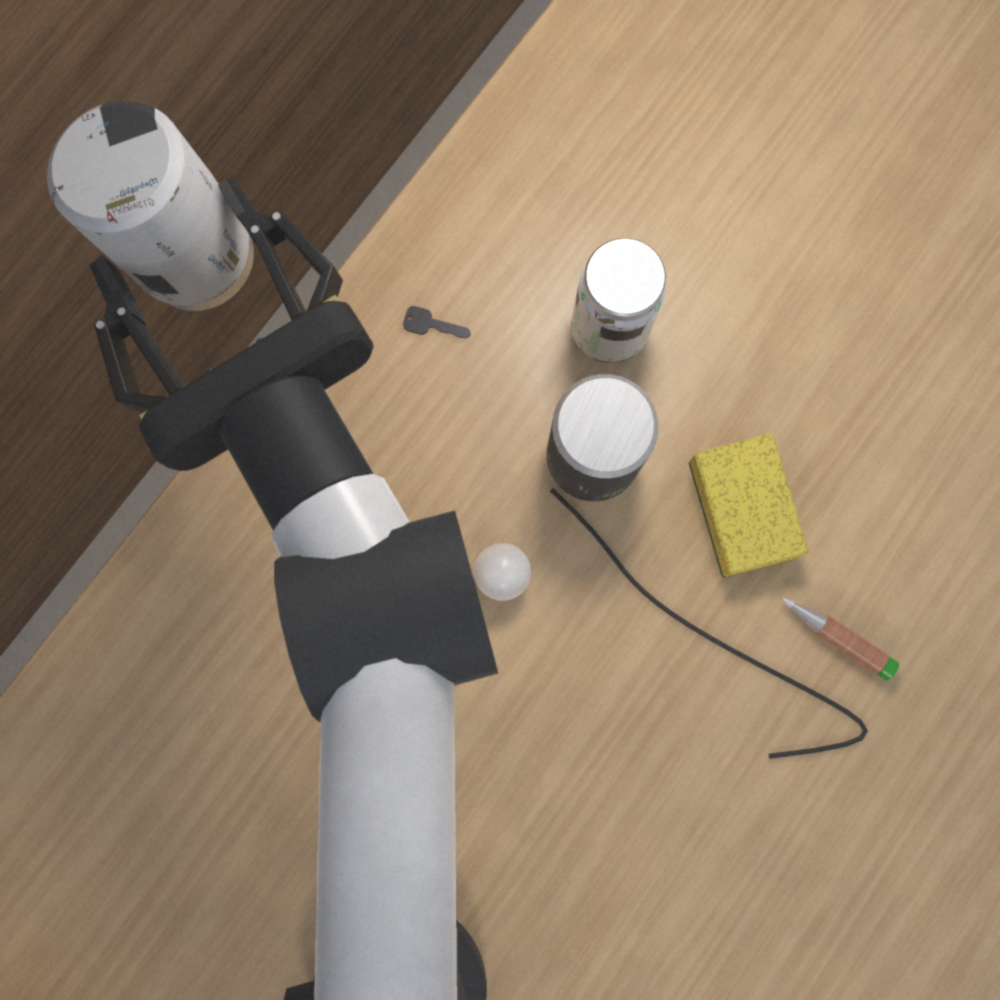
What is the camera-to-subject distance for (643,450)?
0.783 meters

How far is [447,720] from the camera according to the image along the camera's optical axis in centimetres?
60.2

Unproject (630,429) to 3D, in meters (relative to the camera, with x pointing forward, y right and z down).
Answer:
(0.785, 0.090, -0.049)

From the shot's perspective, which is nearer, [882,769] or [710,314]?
[882,769]

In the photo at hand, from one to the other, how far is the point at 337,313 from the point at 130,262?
0.134 metres

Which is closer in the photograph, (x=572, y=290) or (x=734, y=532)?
(x=734, y=532)

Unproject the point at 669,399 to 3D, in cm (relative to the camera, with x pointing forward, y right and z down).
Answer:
(90.2, 13.5, -8.0)

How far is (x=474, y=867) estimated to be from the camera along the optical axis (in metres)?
0.844

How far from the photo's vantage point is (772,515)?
0.853 metres

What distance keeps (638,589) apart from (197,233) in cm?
41.6

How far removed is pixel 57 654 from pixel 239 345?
74.8 centimetres

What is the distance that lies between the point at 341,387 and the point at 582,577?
0.243 metres

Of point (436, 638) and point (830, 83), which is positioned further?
point (830, 83)

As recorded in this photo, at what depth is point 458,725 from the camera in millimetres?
861

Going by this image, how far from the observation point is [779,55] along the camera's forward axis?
3.115 feet

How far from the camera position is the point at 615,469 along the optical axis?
78.1 cm

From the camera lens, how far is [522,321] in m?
0.912

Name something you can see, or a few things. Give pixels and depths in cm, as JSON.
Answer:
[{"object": "can", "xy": [601, 437], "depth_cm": 78.4}, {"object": "marker", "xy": [847, 642], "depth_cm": 85.4}]
